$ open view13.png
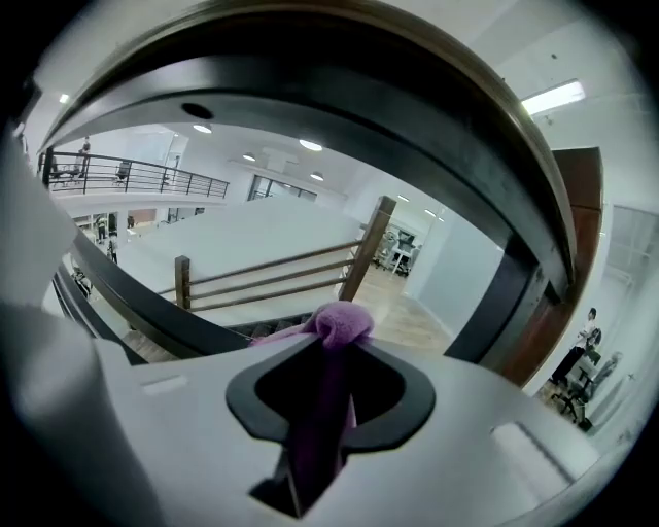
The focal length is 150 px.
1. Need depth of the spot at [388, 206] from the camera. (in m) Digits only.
1.33
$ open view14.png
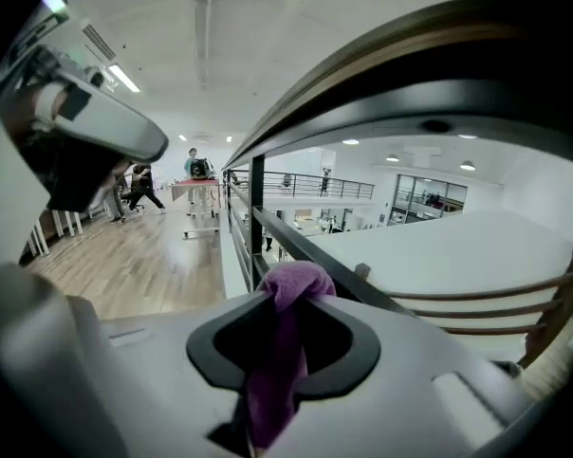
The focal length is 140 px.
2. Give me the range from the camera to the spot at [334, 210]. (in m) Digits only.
9.56
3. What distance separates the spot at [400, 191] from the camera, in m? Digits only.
5.94
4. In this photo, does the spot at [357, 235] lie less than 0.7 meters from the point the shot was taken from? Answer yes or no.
No.
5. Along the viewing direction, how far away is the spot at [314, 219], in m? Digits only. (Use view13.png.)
1.46
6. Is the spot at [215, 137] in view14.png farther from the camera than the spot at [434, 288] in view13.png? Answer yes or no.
Yes.
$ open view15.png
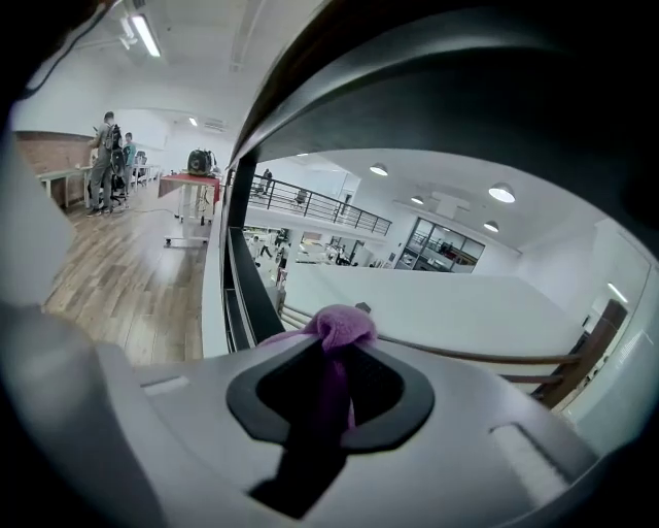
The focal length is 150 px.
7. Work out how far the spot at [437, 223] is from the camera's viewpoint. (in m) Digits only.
6.17
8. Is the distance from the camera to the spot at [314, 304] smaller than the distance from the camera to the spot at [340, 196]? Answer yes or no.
Yes.
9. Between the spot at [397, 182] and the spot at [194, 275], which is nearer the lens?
spot at [194, 275]
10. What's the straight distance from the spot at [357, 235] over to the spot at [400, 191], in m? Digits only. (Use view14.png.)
6.66
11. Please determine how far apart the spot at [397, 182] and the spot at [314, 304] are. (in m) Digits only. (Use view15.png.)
6.59
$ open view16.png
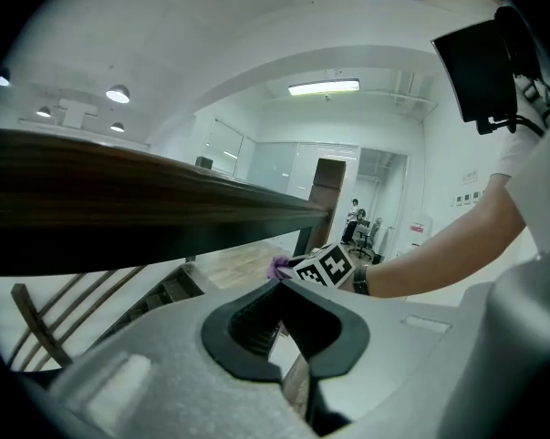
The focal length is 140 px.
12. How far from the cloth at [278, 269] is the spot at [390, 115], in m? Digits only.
3.13
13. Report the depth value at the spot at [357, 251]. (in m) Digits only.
3.58
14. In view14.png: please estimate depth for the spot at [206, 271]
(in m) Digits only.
1.24
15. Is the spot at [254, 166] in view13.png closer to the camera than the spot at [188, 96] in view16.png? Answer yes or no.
No.
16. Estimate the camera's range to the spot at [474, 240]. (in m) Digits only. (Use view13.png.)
1.95
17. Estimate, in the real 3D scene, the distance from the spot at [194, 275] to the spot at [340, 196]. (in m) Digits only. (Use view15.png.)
6.34
